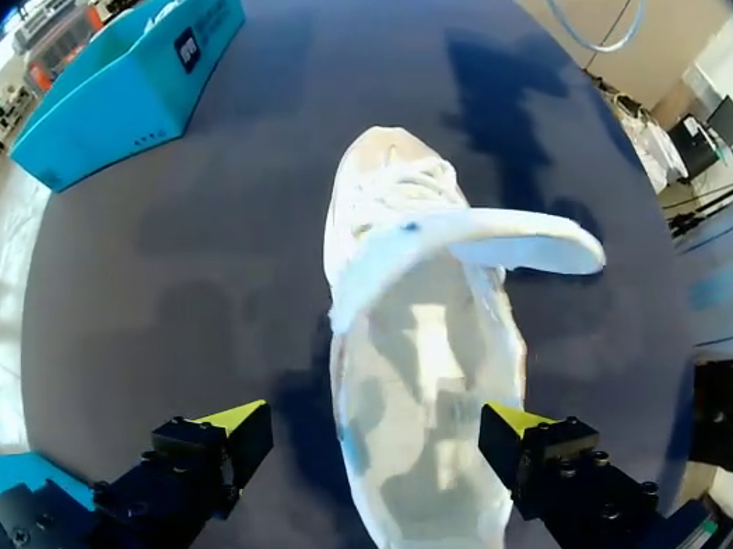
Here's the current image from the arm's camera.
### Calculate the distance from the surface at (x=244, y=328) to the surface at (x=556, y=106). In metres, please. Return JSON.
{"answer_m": 0.458}

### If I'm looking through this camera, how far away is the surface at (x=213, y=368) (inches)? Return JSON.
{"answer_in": 7.9}

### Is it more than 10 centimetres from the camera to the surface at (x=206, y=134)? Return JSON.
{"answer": true}

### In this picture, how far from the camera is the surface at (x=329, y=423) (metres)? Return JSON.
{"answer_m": 0.191}

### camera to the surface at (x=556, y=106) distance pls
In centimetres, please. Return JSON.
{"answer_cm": 29.9}

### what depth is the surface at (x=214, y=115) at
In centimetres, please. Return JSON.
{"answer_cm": 28.4}

